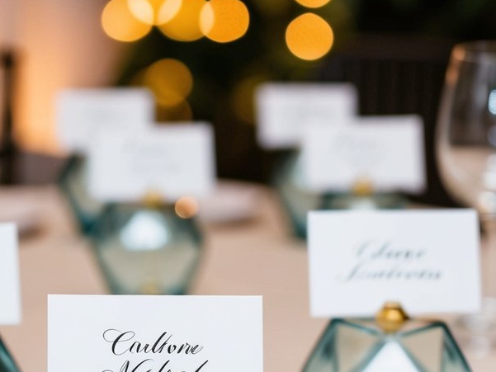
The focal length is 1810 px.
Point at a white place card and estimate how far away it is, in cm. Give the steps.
Position in the image: (156, 361)
Endpoints: (48, 360), (262, 363)
Size in the image = √((262 - 48)² + (363 - 360)²) = 214 px
Real size ≈ 8.6 cm
Distance = focal length × real size / size in the image = 1810 × 8.6 / 214 = 72.7 cm
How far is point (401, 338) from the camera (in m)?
0.88
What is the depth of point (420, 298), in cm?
89.2
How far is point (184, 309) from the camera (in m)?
0.73
